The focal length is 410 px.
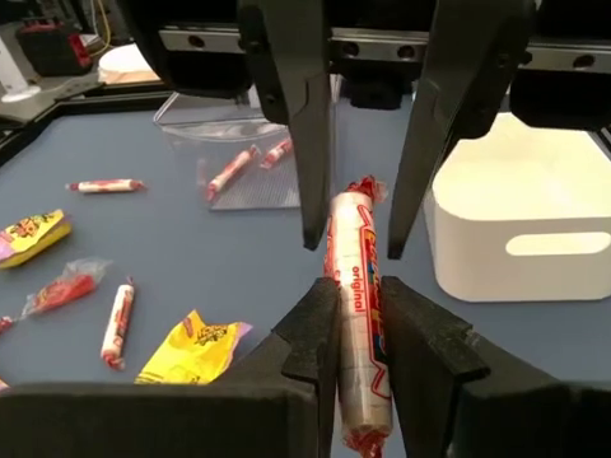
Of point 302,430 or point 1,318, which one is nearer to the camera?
point 302,430

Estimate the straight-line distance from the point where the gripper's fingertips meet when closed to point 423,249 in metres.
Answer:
0.236

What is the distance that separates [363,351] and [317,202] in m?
0.045

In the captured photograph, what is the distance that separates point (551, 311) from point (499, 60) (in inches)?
8.22

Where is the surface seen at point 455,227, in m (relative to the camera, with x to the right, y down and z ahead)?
(0.089, -0.001, 0.241)

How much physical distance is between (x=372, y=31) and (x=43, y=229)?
0.376 meters

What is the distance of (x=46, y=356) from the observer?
0.989 feet

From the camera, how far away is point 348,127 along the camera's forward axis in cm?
51.2

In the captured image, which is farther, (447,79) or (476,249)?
(476,249)

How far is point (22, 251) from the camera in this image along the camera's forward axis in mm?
377

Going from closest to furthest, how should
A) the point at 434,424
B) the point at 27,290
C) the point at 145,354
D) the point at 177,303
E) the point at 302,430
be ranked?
the point at 302,430
the point at 434,424
the point at 145,354
the point at 177,303
the point at 27,290

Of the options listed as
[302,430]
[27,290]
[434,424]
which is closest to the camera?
[302,430]

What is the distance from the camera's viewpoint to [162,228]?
1.320 ft

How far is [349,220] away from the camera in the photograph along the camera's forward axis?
0.117m

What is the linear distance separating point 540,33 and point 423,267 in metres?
0.203

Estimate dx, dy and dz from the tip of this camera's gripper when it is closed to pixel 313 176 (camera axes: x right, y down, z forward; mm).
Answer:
(-12, -36, 12)

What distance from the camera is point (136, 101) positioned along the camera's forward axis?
25.16 inches

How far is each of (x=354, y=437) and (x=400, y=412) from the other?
11 mm

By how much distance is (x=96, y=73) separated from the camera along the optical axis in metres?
3.676

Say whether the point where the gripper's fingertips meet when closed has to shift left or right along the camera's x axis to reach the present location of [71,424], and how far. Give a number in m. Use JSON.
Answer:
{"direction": "left", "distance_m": 0.035}

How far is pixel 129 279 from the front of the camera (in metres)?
0.351

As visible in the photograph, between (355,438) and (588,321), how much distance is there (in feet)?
0.808

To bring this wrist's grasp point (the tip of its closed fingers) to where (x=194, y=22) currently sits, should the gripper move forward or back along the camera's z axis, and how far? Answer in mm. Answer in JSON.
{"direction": "forward", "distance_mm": 42}

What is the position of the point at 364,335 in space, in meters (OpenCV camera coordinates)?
(0.014, 0.025, 0.095)

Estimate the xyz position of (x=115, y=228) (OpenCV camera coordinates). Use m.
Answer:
(-0.188, -0.001, 0.413)

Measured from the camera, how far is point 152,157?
0.518m
